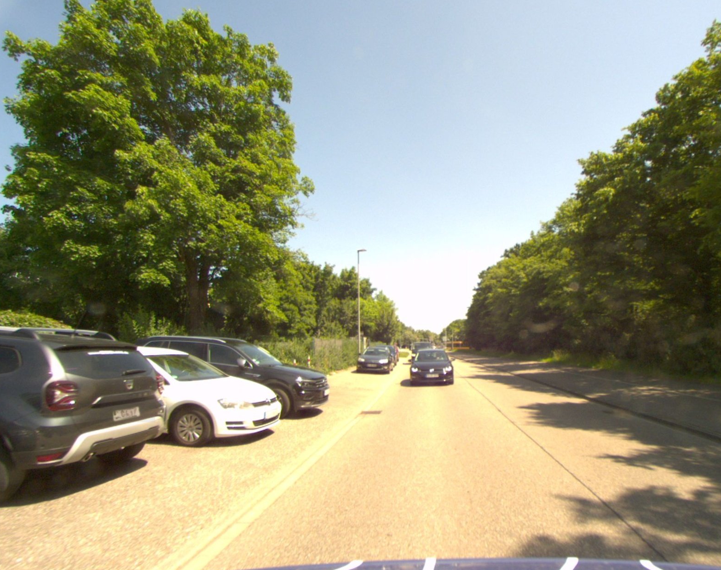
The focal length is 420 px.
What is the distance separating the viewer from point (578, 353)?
86.3ft

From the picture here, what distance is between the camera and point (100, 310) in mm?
21318

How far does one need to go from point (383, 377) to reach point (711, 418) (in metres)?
15.7

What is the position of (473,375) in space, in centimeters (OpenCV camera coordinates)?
(600, 462, 2073)

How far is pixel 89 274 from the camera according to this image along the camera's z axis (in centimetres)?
1690

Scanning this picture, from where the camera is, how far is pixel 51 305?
67.9 feet

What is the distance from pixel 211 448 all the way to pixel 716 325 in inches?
615

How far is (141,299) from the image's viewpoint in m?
19.1

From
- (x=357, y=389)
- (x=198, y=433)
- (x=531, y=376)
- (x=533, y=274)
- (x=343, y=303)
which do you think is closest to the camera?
(x=198, y=433)

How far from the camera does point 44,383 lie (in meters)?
4.45

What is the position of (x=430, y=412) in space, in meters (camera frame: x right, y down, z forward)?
(1.87, 3.28, 10.31)

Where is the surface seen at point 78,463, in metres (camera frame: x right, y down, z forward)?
(-2.65, 1.75, 4.36)

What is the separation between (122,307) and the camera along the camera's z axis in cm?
2269

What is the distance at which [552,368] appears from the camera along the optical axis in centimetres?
2274

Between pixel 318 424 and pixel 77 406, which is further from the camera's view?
pixel 318 424

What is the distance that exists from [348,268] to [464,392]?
5881 centimetres

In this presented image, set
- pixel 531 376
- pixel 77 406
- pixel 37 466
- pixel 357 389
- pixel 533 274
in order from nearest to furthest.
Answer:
pixel 37 466 → pixel 77 406 → pixel 357 389 → pixel 531 376 → pixel 533 274

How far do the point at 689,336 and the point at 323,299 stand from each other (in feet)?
170

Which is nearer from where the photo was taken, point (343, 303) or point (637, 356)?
point (637, 356)

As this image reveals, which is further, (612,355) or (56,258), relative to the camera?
(612,355)

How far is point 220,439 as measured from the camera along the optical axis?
6.43 m

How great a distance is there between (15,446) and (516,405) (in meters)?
9.73

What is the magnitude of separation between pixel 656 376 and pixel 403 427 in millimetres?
12773
